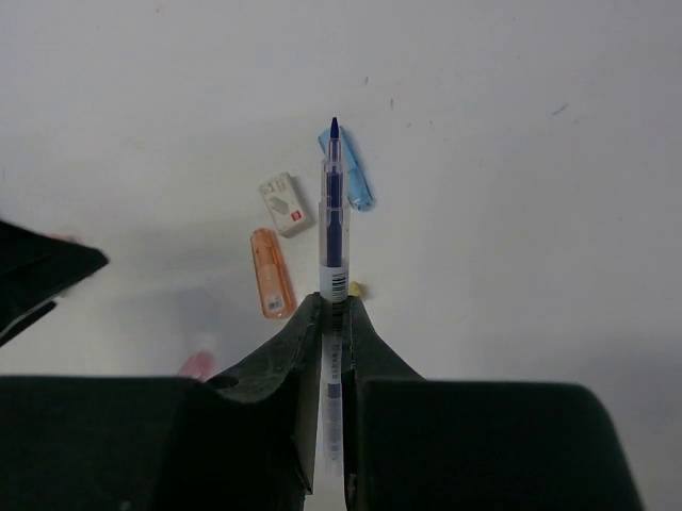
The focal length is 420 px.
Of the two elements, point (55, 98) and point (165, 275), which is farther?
point (55, 98)

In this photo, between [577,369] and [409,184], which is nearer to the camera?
[577,369]

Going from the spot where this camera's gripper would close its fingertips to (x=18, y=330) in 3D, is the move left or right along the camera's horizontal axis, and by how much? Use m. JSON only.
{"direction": "left", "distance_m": 0.181}

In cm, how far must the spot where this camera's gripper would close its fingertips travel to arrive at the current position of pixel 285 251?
24.4

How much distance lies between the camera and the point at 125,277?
1.372 feet

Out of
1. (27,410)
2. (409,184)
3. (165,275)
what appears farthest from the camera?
(165,275)

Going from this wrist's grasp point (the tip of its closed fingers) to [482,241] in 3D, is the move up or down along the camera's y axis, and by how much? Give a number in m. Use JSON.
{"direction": "up", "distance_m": 0.029}

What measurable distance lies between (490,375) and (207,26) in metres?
0.456

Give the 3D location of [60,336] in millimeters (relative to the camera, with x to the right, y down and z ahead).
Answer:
(-295, 86, 421)

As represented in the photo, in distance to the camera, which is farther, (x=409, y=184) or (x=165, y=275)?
(x=165, y=275)

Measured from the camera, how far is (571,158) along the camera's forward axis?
34.9 cm

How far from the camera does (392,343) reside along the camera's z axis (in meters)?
0.351

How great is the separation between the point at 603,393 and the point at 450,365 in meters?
0.114

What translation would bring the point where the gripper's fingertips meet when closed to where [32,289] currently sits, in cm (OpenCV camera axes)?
(-17.7, 0.2, 8.8)

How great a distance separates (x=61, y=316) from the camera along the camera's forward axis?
42.6 cm

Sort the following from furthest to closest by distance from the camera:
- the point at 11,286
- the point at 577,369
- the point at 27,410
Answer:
the point at 577,369 > the point at 11,286 > the point at 27,410

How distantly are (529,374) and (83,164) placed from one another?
492 mm

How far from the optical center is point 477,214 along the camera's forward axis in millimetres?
356

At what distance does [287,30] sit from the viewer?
43.3cm

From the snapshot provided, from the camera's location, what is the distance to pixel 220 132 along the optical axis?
42.6 cm

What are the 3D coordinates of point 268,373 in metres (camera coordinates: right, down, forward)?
(-0.016, 0.023, 0.080)

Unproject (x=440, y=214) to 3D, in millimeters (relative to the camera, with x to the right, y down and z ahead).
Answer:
(78, -33, 363)

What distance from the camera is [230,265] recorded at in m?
0.396

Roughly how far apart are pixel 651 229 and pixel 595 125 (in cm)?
9.7

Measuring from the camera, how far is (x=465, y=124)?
0.373 metres

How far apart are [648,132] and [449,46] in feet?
0.613

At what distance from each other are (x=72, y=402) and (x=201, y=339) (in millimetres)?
380
